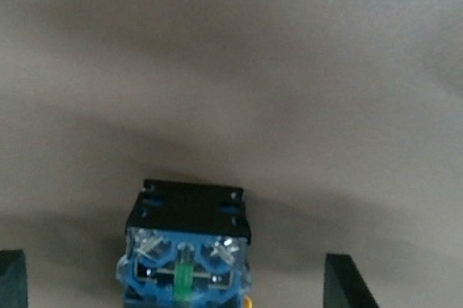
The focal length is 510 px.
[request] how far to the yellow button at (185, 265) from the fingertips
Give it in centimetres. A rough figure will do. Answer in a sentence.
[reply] Distance is 3 cm.
